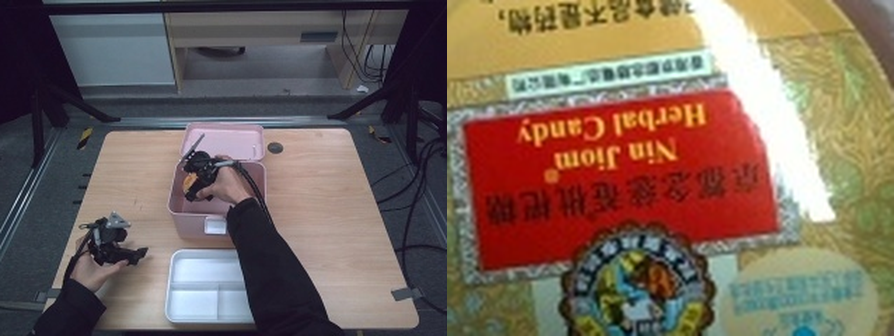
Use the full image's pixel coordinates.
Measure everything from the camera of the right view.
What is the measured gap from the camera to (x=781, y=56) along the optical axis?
3.12 inches

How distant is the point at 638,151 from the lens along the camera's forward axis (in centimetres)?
7.7

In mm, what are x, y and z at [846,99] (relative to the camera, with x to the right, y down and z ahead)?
(19, -8, 81)

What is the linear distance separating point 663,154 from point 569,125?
0.011m

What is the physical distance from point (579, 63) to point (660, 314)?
28mm

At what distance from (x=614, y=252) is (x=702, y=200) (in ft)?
0.036

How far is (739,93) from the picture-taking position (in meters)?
0.079

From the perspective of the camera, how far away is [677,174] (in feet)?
0.256

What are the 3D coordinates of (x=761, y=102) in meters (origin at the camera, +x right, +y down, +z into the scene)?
(0.010, -0.007, 0.079)

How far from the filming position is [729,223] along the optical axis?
0.079 metres

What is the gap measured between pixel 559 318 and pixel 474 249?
0.012 m

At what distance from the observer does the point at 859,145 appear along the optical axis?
8.2 cm

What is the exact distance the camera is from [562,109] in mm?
75

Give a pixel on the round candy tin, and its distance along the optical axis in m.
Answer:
(628, 206), 0.077 m

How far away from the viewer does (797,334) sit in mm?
82
